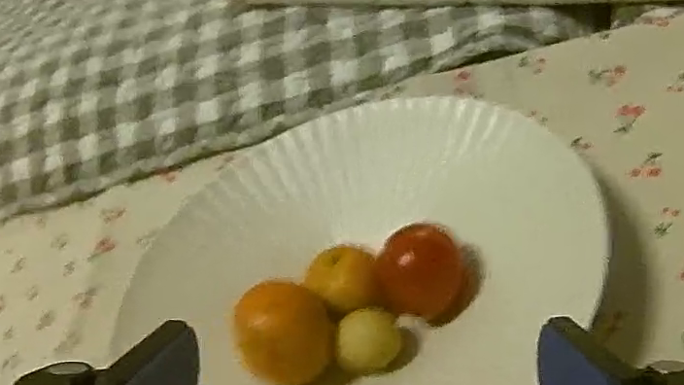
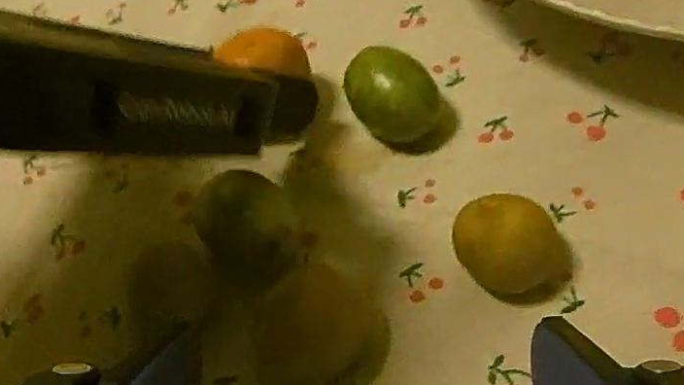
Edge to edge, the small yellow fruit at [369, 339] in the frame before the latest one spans 2.8 centimeters.
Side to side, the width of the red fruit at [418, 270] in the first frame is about 4.0 centimeters.
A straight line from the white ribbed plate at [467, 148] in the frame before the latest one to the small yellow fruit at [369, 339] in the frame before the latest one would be 10.2 centimeters long.
